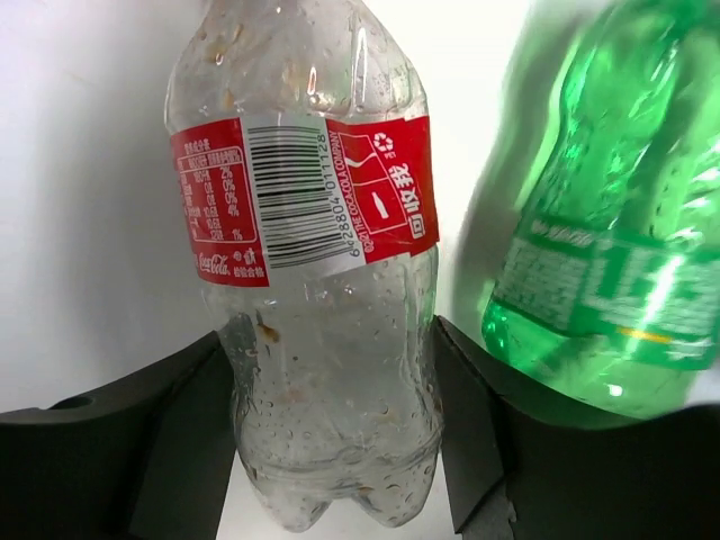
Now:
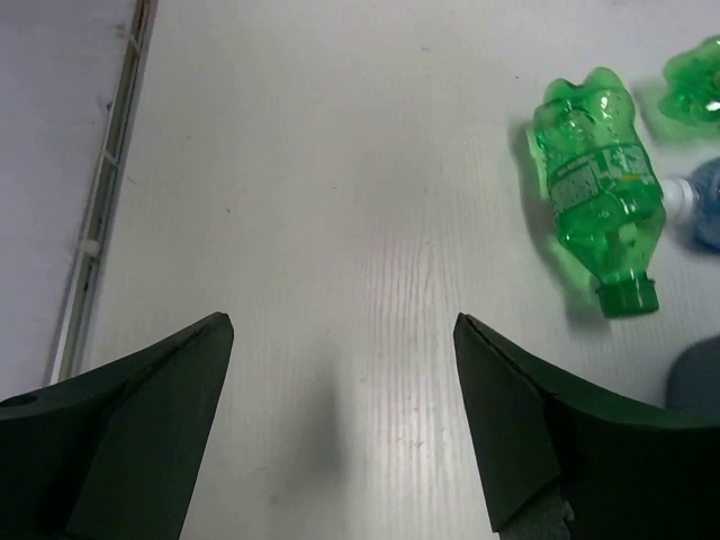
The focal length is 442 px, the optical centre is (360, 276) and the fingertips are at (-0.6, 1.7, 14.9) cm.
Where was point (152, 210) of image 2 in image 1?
out of view
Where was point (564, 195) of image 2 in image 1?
[515, 274]
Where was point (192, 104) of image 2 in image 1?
out of view
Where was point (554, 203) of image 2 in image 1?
[508, 252]
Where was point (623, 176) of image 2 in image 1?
[634, 332]
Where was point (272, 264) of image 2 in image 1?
out of view
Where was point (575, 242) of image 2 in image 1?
[496, 343]
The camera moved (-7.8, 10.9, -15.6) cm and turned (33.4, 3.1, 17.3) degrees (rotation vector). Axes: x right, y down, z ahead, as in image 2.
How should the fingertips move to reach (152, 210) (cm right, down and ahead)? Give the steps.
Same point in image 1: out of view, so can't triangulate
Depth ≈ 27.2 cm
Right of the camera = (x - centre x) · depth / focal length = (152 - 360) · 27.2 / 442 = -12.8 cm
Down from the camera = (y - centre y) · depth / focal length = (210 - 276) · 27.2 / 442 = -4.1 cm
Offset = (right, down, depth) - fingertips = (-12.8, -4.1, 27.2) - (-0.6, 1.7, 14.9) = (-12.2, -5.8, 12.3) cm
Between the fingers? no
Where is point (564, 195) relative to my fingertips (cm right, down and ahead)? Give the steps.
Same point in image 1: (515, 274)
Lens distortion: small
Without the rotation = (515, 274) rotated by (-33.4, -3.1, -17.3) degrees = (544, 502)
Shift in y = 502 - 195 = 307 px
Pixels from centre = 502 - 276 = 226 px
Depth = (focal length · move down - pixels from centre · move ahead) / shift = (442 · 10.9 - 226 · (-15.6)) / 307 = (4817.8 - (-3525.6)) / 307 = 8343.4 / 307 = 27.2 cm
Right of the camera ≈ 12.7 cm
Down from the camera ≈ -5.1 cm
Offset = (right, down, depth) - fingertips = (12.7, -5.1, 27.2) - (-0.6, 1.7, 14.9) = (13.3, -6.8, 12.3) cm
Between the fingers? no
